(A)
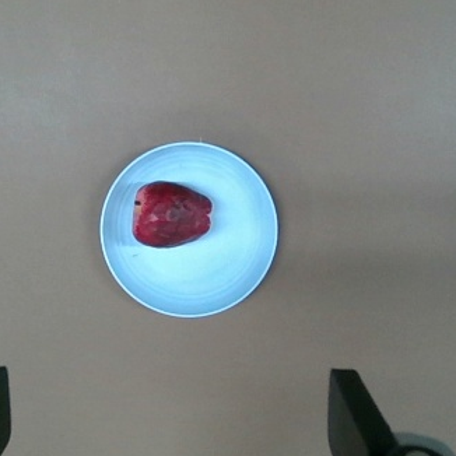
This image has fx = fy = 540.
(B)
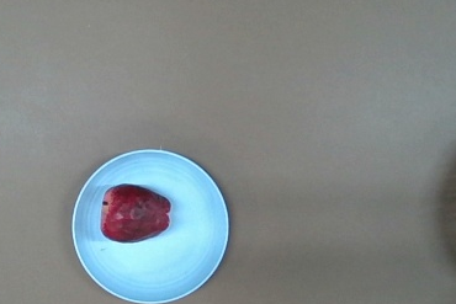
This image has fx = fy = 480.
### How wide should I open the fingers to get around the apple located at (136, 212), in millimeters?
roughly 82 mm

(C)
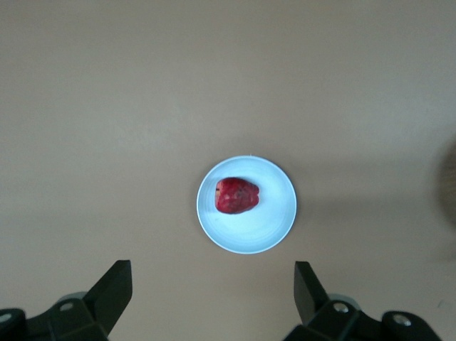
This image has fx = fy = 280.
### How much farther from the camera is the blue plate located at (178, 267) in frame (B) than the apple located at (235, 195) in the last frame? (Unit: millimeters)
117 mm

